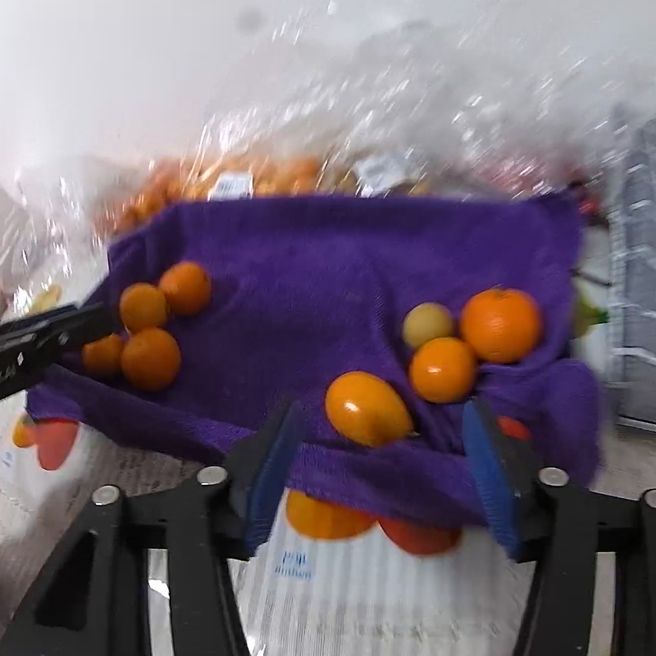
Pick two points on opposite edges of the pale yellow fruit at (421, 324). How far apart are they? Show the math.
True size ~ 2.8 cm
Opposite edges: (401, 333), (449, 314)
Size in the image = sqrt((449 - 401)**2 + (333 - 314)**2) = 52 px
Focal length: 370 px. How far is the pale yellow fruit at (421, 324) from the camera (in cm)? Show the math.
Distance from the camera = focal length * true size / size in the image = 370 * 2.8 / 52 = 19.9 cm
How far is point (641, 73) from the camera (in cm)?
23.3
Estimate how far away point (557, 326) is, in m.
0.179
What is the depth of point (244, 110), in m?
0.355
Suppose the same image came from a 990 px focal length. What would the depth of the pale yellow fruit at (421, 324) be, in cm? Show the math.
Distance from the camera = focal length * true size / size in the image = 990 * 2.8 / 52 = 53.3 cm
